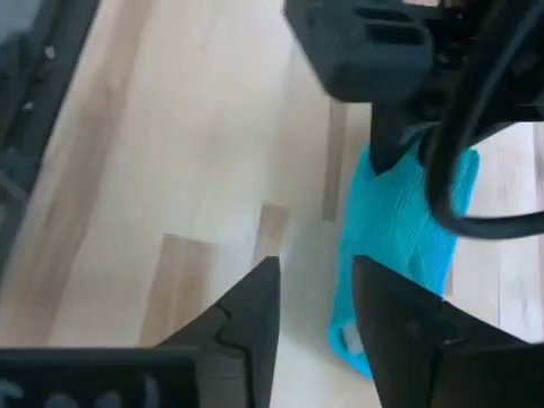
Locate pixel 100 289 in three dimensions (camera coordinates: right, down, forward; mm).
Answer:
(-72, 36, 155)

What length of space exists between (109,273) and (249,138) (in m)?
0.095

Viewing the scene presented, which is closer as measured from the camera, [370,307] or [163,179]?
[370,307]

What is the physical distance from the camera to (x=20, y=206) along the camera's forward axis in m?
0.148

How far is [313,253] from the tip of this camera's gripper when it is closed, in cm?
8.9

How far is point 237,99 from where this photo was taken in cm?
19.8

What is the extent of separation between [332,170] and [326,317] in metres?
0.082

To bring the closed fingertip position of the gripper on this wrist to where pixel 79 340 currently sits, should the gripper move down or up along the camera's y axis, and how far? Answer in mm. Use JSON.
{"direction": "down", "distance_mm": 36}

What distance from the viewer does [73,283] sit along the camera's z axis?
0.498 ft

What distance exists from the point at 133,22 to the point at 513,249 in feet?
0.930

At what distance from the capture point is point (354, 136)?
0.733 ft

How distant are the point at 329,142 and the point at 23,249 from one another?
159mm

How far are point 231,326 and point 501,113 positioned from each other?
0.425 feet

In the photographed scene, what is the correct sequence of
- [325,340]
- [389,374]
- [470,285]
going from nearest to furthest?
[389,374] → [325,340] → [470,285]

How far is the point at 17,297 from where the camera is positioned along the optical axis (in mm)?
143

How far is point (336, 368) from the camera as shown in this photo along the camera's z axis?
188 mm

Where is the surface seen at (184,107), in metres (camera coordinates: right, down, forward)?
(-0.044, -0.049, 0.186)

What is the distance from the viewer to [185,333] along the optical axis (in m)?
0.062

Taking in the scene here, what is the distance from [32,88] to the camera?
158 millimetres

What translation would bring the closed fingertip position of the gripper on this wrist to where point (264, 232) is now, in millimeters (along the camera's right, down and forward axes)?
(-17, -4, 80)

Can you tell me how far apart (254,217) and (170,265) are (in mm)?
47

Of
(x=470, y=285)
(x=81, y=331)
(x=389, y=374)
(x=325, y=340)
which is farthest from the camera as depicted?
(x=470, y=285)

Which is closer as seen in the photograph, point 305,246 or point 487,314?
point 305,246

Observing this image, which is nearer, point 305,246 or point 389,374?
point 389,374

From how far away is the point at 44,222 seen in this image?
15.2 cm

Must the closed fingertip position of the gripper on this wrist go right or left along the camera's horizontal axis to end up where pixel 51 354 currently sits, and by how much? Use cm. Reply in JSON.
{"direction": "left", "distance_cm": 3.4}

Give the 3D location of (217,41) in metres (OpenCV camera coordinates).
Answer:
(-0.030, -0.089, 0.201)
